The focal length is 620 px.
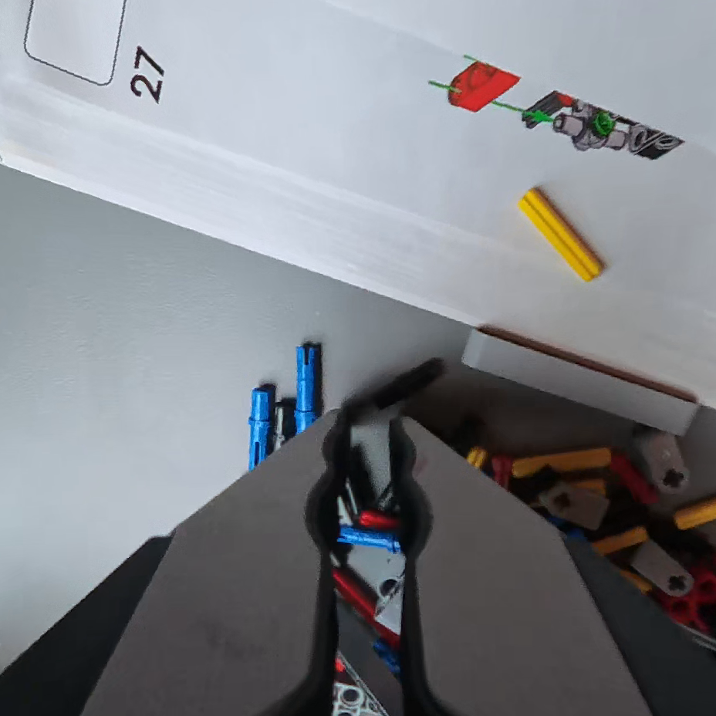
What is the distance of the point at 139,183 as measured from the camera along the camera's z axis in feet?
0.497

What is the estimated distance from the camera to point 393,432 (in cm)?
12.4

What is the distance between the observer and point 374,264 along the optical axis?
5.87 inches

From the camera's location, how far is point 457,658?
70mm

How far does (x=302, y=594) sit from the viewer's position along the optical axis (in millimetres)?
80

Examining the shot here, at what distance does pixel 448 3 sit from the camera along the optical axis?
14.0 cm

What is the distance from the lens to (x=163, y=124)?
0.149 metres

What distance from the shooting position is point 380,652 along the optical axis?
0.157 metres

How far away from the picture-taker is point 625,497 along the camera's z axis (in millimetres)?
150
